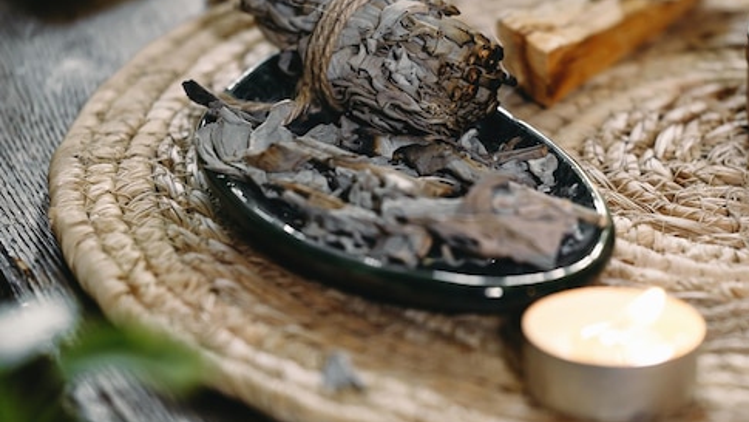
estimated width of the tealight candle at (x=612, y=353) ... 36 mm.
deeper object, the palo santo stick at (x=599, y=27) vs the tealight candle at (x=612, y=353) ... The palo santo stick.
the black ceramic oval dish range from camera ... 407 mm.
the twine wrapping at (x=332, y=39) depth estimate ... 464 mm.
